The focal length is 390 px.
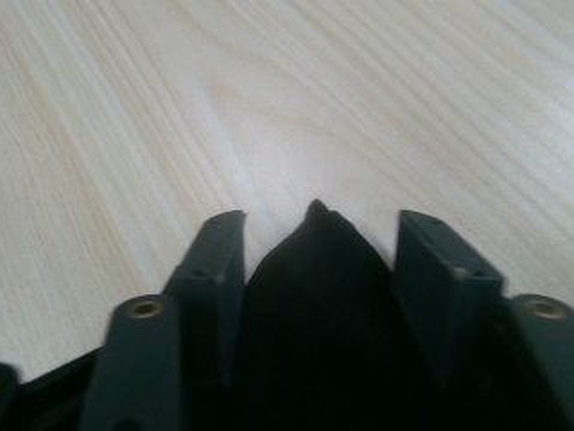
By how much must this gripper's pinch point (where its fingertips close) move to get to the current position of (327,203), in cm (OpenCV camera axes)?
(0.5, -1.0, 1.5)

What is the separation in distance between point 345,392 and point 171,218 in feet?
0.25

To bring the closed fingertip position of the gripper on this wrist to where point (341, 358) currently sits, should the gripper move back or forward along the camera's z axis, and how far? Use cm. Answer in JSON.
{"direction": "back", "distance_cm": 2.7}

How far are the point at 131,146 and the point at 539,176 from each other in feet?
0.46

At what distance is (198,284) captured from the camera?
0.229ft

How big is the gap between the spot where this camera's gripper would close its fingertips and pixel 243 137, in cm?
4.9

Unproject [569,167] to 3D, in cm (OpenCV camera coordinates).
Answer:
(9.6, -1.6, 13.3)

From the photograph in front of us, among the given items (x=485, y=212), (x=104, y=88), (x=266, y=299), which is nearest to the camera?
(x=266, y=299)

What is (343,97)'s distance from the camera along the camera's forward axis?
14.6 cm

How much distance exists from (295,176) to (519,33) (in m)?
0.12

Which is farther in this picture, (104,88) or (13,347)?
(104,88)

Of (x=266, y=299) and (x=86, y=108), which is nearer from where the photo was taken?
(x=266, y=299)

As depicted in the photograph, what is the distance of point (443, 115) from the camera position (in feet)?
0.47

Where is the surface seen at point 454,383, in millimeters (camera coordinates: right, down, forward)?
(32, 32, 75)

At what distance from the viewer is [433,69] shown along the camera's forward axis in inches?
5.96

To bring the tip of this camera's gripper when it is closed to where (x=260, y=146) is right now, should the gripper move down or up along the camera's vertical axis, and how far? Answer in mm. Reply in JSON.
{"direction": "up", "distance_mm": 31}

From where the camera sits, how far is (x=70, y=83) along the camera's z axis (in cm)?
14.9

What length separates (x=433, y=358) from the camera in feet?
0.26

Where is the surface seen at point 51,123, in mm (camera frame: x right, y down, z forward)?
(-86, -34, 141)

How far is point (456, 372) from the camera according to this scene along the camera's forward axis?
0.245 ft

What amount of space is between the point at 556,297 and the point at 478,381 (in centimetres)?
5.9

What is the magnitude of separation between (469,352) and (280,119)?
0.323ft

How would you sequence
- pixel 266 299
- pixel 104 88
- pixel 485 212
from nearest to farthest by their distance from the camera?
pixel 266 299, pixel 485 212, pixel 104 88

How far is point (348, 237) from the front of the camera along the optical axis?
98 mm

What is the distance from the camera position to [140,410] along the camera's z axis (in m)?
0.05

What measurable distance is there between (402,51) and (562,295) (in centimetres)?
10.4

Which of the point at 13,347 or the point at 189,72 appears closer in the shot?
the point at 13,347
